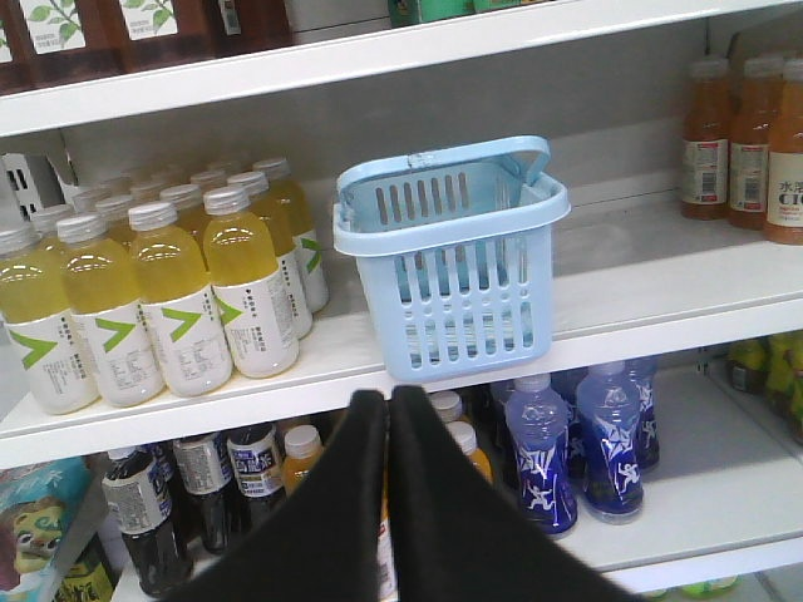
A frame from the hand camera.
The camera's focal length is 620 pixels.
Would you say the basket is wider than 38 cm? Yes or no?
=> no
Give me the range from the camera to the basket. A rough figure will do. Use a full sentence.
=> The basket is at a depth of 48 cm.
